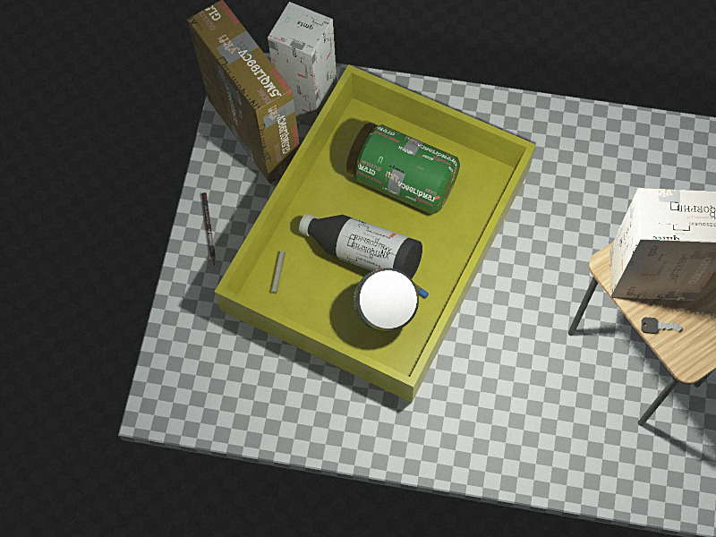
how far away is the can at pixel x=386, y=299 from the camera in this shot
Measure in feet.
The camera is separated from the can at pixel x=386, y=299 by 5.1 feet.
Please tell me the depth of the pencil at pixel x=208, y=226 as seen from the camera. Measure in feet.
The distance from the camera to the pencil at pixel x=208, y=226 is 5.5 feet.
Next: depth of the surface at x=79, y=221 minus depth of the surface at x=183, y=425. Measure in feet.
The additional distance from the camera to the surface at x=79, y=221, beyond the surface at x=183, y=425, is 2.9 feet.
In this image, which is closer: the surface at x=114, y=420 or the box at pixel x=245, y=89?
Of the two, the surface at x=114, y=420 and the box at pixel x=245, y=89, the one nearest the camera is the box at pixel x=245, y=89.
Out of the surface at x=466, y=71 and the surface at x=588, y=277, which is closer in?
Between the surface at x=466, y=71 and the surface at x=588, y=277, the lens is nearest to the surface at x=588, y=277.
